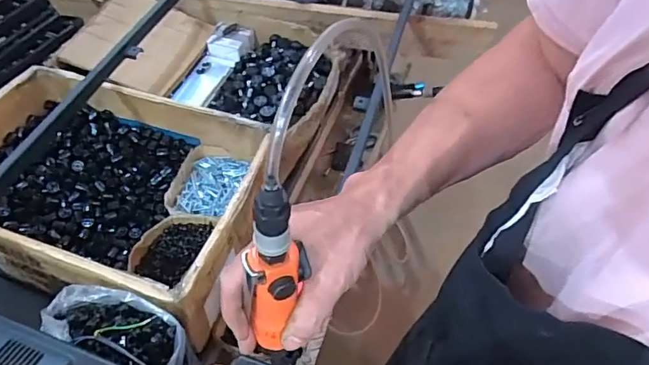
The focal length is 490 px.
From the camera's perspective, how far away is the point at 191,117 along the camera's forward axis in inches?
33.61

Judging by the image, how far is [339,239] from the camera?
0.387 meters

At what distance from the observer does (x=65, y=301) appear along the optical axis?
0.587m

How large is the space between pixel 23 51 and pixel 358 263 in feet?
6.039

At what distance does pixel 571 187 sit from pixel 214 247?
47.3cm

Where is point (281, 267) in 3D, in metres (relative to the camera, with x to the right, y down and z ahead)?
(-0.031, 0.059, 0.341)

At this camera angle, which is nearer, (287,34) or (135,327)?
(135,327)

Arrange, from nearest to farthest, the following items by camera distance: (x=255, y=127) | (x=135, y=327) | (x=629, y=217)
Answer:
(x=629, y=217) → (x=135, y=327) → (x=255, y=127)

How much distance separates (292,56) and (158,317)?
636mm

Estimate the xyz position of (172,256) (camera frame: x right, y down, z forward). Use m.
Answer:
(-0.248, 0.120, 0.770)

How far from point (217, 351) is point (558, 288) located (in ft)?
1.780

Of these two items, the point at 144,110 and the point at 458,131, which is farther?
the point at 144,110

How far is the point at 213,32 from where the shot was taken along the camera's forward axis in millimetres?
1097

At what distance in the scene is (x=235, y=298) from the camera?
37.8 cm

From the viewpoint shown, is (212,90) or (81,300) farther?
(212,90)

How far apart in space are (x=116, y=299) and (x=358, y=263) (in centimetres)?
36.8

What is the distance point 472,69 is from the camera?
466 millimetres

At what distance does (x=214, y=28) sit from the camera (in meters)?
1.101

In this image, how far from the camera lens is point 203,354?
0.724m

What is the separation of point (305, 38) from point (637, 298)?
2.993ft

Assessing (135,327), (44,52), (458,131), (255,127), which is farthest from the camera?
(44,52)

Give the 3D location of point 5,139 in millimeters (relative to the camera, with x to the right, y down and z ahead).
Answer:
(-625, -82, 879)

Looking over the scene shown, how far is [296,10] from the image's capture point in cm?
106.4
